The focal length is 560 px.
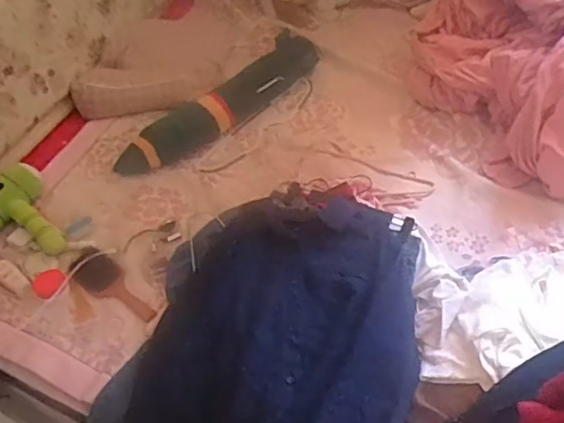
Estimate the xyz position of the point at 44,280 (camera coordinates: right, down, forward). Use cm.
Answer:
(-48.7, 14.3, 117.4)

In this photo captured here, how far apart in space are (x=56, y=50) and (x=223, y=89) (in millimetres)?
405

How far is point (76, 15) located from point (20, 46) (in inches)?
6.34

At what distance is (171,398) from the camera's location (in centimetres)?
97.8

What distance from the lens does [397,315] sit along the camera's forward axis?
0.947m

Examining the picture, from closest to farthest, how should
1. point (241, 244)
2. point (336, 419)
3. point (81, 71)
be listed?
point (336, 419) < point (241, 244) < point (81, 71)

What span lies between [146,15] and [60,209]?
0.594m

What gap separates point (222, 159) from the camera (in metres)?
1.341

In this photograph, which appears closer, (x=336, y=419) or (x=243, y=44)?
(x=336, y=419)

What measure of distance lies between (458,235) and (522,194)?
0.549 ft

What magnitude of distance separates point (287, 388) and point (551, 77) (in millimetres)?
773

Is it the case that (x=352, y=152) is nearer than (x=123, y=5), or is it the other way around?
(x=352, y=152)

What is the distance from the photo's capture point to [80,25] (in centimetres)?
139.0

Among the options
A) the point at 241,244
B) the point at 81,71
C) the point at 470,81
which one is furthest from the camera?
the point at 81,71

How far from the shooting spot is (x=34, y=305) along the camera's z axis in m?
1.147

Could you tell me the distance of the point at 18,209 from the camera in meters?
1.271

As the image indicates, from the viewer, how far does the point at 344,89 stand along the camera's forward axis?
143.9cm

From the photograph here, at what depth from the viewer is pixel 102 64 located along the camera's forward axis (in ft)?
4.762

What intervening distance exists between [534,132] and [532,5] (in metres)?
0.309

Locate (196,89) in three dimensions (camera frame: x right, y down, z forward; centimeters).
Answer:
(-22.3, -31.8, 146.9)

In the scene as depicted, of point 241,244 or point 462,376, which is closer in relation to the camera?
point 462,376

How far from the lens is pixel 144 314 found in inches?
44.33

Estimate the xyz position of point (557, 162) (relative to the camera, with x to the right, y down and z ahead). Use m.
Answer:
(0.556, -0.099, 1.093)
